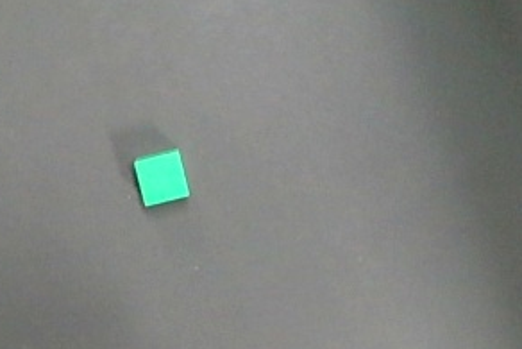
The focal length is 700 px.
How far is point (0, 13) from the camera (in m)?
0.525
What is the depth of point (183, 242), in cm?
57.1
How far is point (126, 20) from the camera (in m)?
0.527
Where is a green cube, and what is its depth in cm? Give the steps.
Location: (163, 183)
Opposite edges: (138, 184), (185, 172)
Apparent size = √((185 − 138)² + (184 − 172)²) = 49 px
True size ≈ 3.7 cm
Depth = focal length × true size ÷ apparent size = 700 × 3.7 ÷ 49 = 52.9 cm
